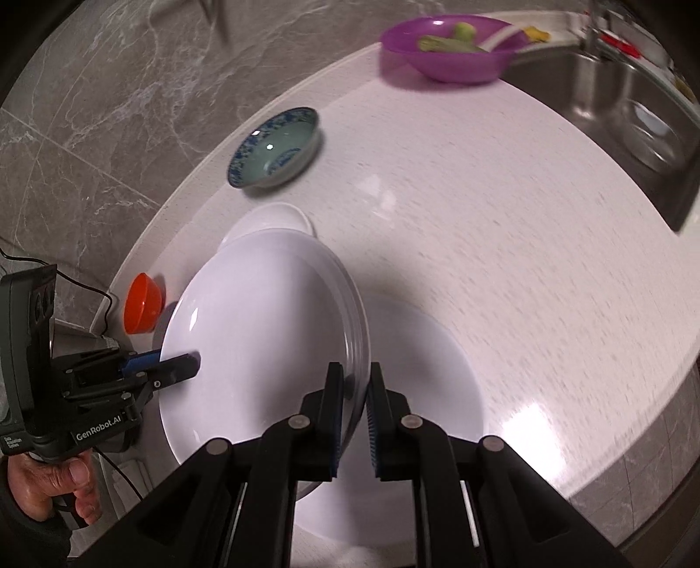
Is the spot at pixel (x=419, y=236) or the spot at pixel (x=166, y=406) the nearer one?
The spot at pixel (x=166, y=406)
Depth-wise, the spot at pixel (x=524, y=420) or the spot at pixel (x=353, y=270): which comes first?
The spot at pixel (x=524, y=420)
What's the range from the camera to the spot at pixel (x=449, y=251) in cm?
21.2 cm
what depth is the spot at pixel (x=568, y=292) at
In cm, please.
16.2 cm
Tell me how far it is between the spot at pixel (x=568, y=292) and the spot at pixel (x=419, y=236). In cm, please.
14.0 cm
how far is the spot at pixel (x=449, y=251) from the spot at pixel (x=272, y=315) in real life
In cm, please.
15.0 cm
